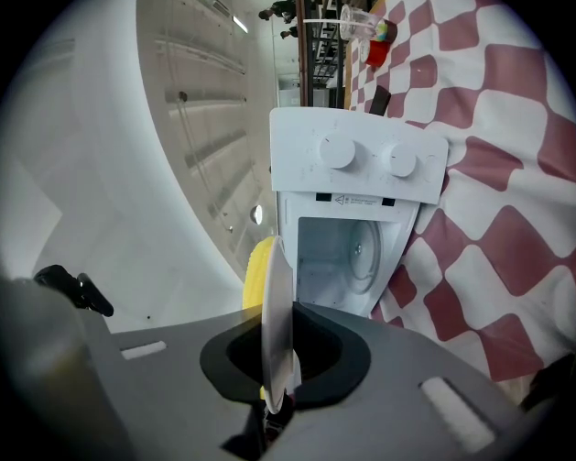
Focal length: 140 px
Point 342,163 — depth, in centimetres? about 12.9 centimetres
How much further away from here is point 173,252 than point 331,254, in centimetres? about 150.5 centimetres
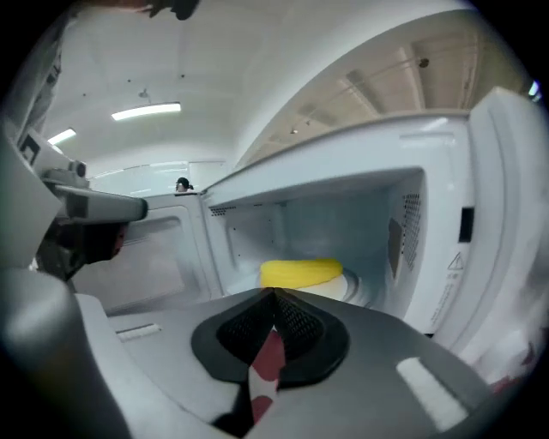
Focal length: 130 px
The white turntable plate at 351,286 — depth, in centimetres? about 20.8 centimetres
